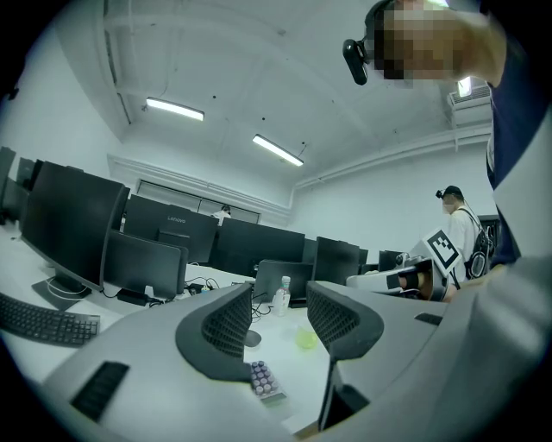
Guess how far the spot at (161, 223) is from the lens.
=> approx. 55.2 cm
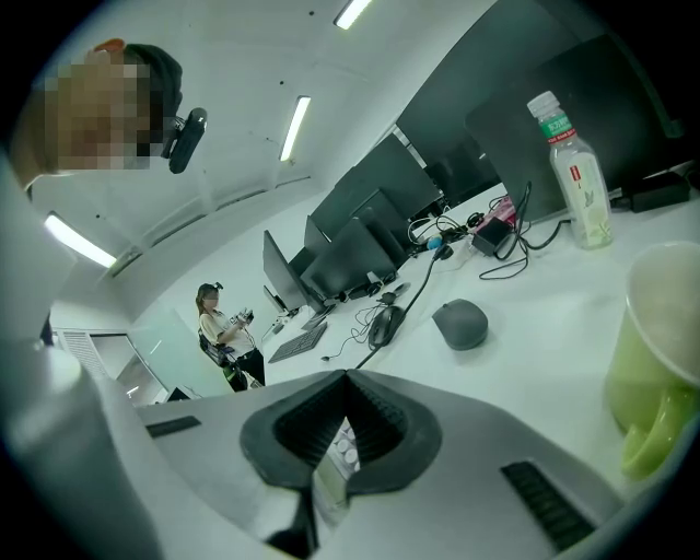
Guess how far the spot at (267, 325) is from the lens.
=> approx. 259.2 cm
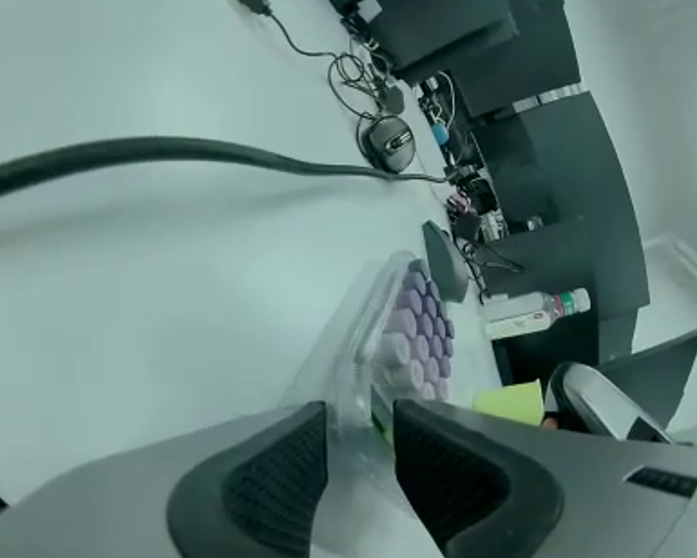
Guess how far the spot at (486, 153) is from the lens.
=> approx. 62.9 cm
